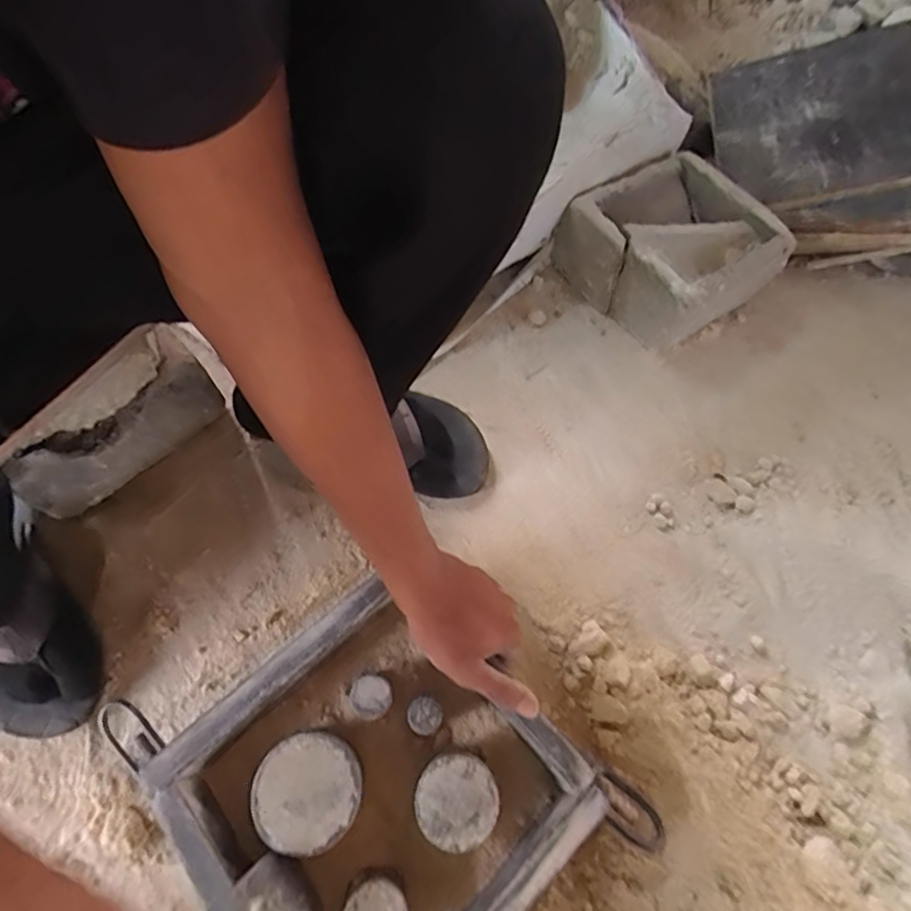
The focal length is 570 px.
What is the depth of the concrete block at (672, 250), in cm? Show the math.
Endpoints: (604, 185), (732, 312)
True span ≈ 22.4 cm
Span in pixels = sqrt((732 - 604)^2 + (312 - 185)^2) = 180 px
Depth = focal length * true span / span in pixels = 570 * 22.4 / 180 = 70.9 cm
